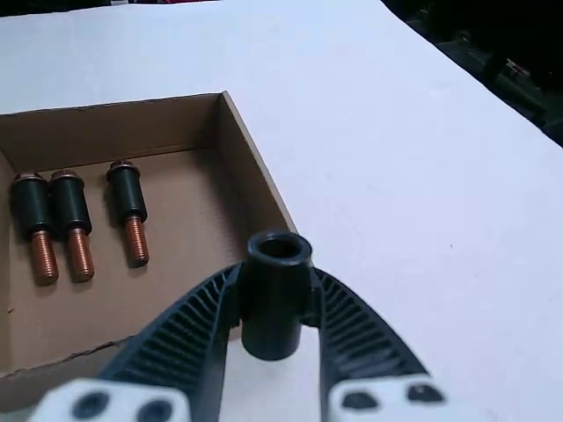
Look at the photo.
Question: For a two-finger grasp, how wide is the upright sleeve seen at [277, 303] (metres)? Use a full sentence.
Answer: The span of the upright sleeve seen at [277, 303] from edge to edge is 0.022 m.

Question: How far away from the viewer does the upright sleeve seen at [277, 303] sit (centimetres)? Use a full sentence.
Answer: The z-distance from the camera to the upright sleeve seen at [277, 303] is 11.9 cm.

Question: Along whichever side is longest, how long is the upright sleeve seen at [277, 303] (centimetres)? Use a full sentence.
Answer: The longest visible dimension of the upright sleeve seen at [277, 303] is 4.1 cm.

